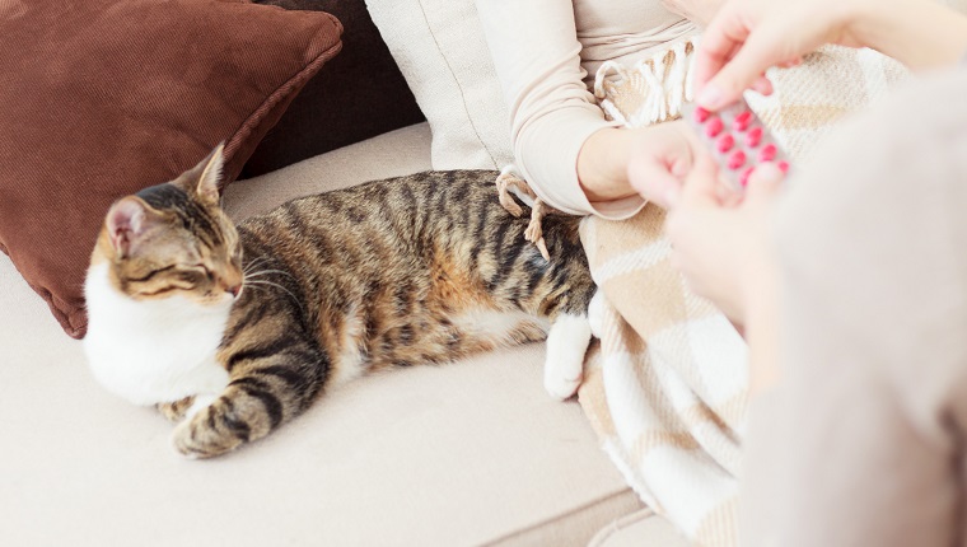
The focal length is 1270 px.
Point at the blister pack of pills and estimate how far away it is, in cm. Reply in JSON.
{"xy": [736, 140], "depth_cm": 78.4}
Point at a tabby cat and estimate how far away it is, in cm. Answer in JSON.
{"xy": [317, 297], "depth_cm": 113.8}
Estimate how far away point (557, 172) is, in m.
1.002
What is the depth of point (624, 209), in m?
1.000
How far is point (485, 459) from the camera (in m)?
0.979
